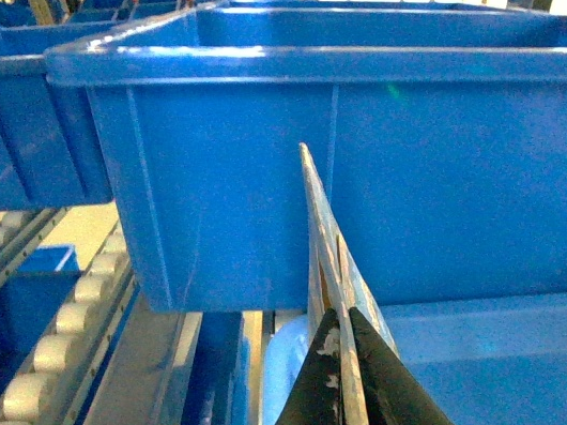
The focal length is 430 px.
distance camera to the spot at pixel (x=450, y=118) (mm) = 223
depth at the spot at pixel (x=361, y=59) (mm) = 204
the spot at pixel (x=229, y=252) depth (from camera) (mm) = 265
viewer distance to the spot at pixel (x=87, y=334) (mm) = 337
